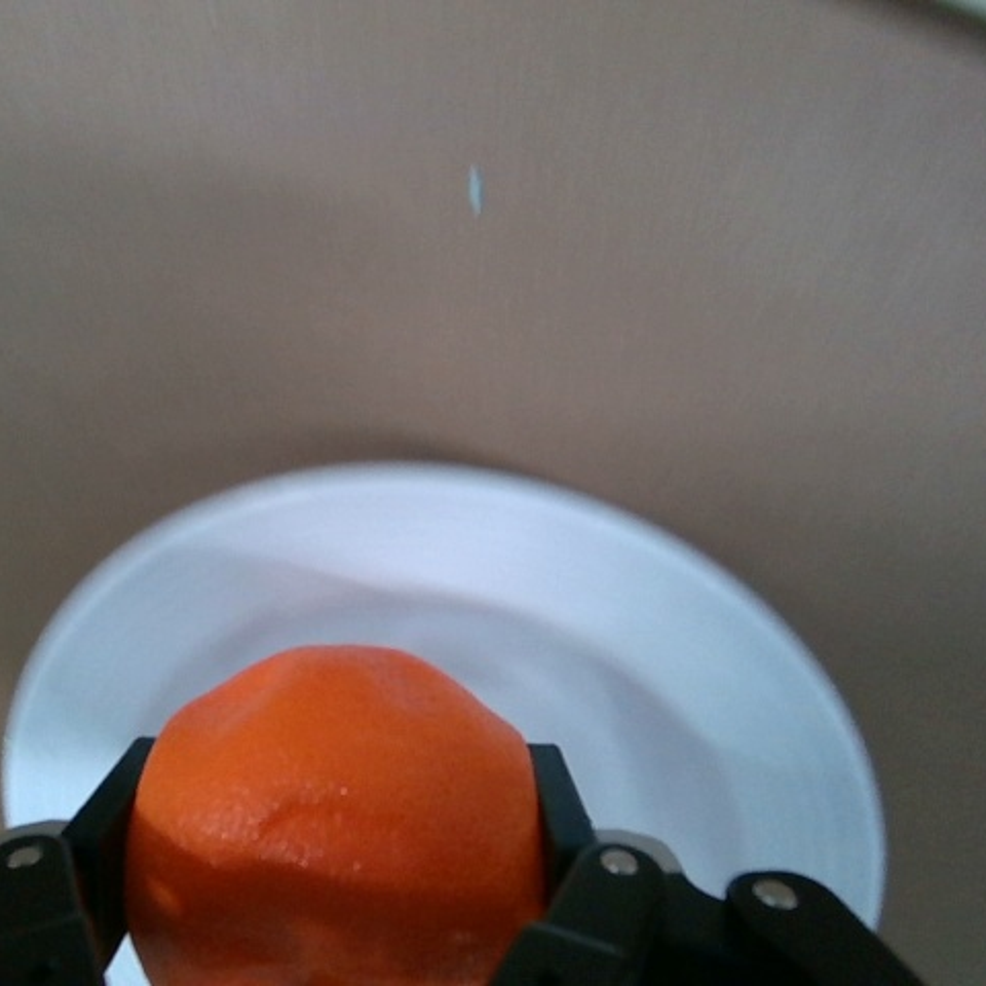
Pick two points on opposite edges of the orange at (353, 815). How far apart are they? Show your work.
Real size ≈ 6.4 cm
Edges: (132, 815), (537, 815)
Apparent size = 537 − 132 = 405 px
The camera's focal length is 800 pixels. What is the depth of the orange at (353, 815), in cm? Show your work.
Depth = focal length × real size ÷ apparent size = 800 × 6.4 ÷ 405 = 12.6 cm
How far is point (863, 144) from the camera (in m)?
0.160
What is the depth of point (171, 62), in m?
0.173
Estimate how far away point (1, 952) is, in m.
0.086
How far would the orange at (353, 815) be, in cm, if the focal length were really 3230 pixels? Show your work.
Depth = focal length × real size ÷ apparent size = 3230 × 6.4 ÷ 405 = 51.0 cm
